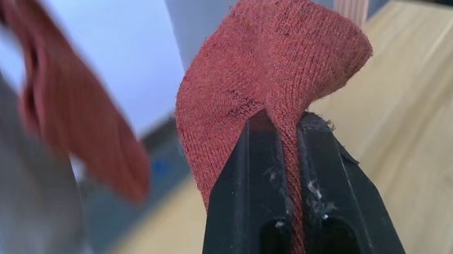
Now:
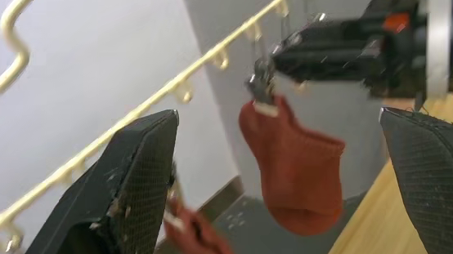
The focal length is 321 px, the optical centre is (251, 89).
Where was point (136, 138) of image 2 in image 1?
on the gripper
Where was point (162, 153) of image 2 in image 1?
on the gripper
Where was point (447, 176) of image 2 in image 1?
on the gripper
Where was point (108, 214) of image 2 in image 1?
on the gripper
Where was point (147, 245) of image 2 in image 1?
on the gripper
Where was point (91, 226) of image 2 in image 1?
on the gripper
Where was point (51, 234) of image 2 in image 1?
on the gripper
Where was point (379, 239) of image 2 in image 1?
hidden
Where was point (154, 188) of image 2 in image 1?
on the gripper
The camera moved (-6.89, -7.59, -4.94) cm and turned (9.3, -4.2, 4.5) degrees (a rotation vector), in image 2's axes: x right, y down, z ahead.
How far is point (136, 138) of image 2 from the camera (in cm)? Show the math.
Same point in image 1: it moves with the camera, so can't triangulate
Estimated depth ~ 7.6 cm
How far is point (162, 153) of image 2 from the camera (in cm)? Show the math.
Same point in image 1: it moves with the camera, so can't triangulate
Estimated depth ~ 8.7 cm
